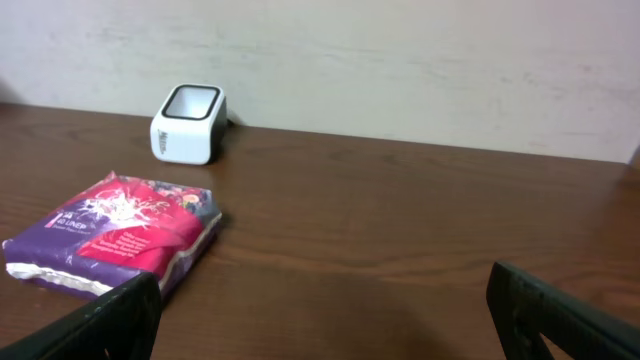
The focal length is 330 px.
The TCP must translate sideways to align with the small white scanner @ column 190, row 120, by 7.2 inches to the left.
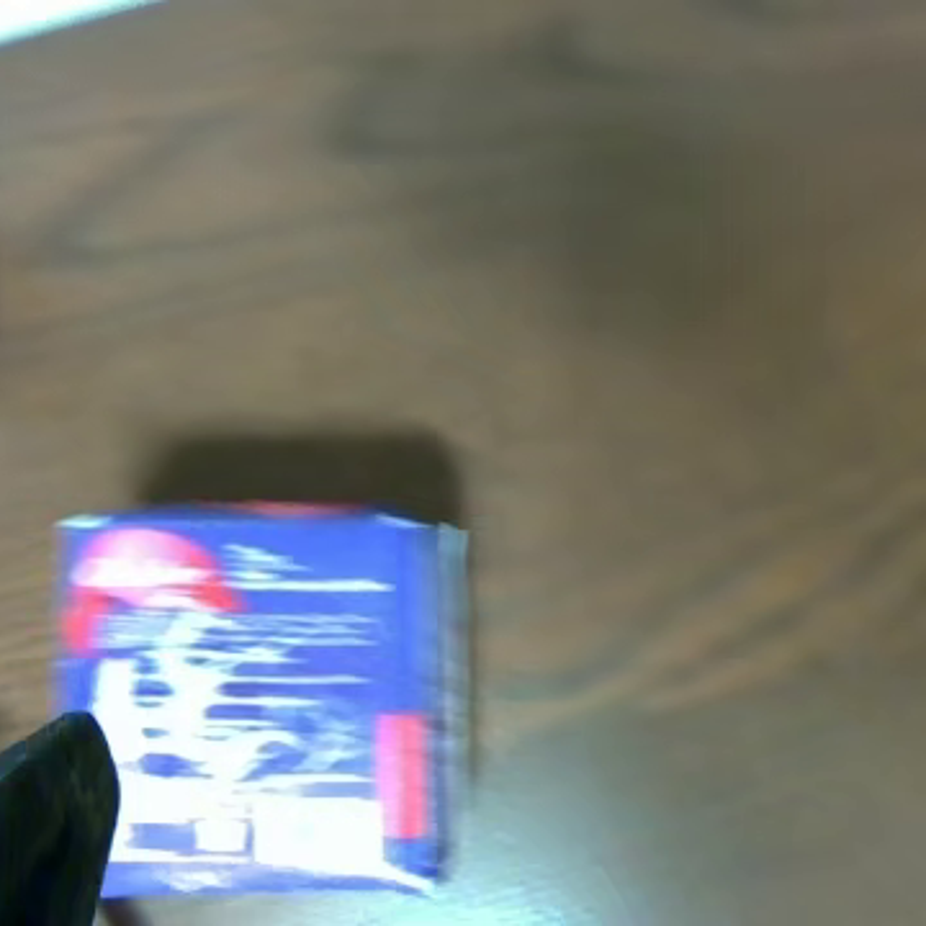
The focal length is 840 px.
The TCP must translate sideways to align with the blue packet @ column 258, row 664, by 3.2 inches to the left.
